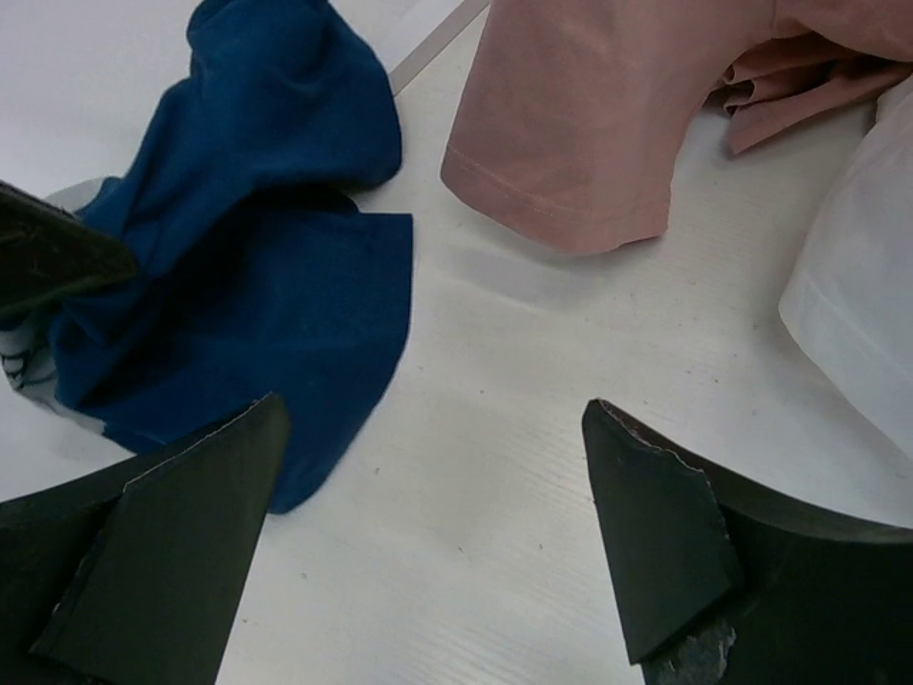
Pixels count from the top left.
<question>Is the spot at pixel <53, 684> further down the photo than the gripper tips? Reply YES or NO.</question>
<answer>YES.</answer>
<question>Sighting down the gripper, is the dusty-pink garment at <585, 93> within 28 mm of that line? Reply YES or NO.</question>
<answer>NO.</answer>
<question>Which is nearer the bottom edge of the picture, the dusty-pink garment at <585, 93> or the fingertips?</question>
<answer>The fingertips.</answer>
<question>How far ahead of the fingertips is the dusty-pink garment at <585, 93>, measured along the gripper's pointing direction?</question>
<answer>Around 115 mm.</answer>
